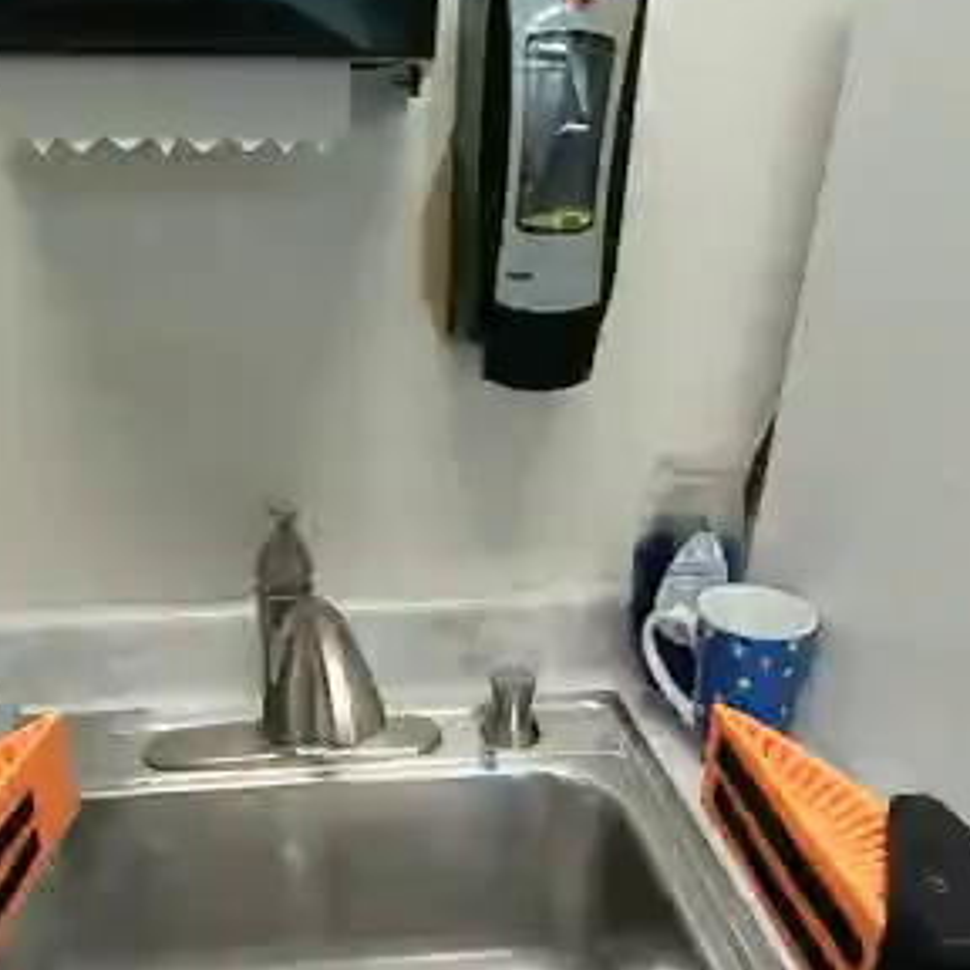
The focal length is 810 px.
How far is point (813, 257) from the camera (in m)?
0.623
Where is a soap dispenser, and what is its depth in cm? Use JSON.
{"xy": [557, 8], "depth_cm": 50.9}
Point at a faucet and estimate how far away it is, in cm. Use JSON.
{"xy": [325, 702], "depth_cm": 46.9}
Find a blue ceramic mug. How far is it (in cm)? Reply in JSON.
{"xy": [749, 631], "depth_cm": 62.1}
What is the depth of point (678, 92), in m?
0.611
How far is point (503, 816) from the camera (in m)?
0.695
